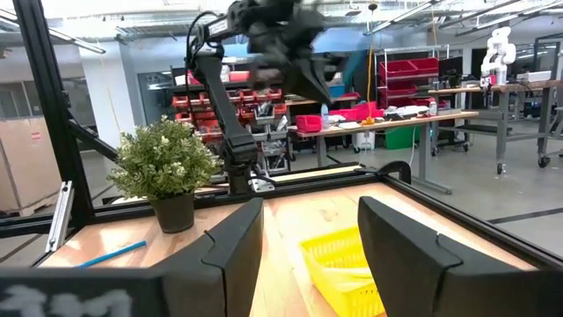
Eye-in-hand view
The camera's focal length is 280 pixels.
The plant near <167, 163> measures 17.7 centimeters across.
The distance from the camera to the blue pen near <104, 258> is 48.2 centimeters.
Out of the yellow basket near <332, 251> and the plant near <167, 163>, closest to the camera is the yellow basket.
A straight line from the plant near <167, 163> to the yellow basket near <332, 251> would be 32.1 centimeters long.
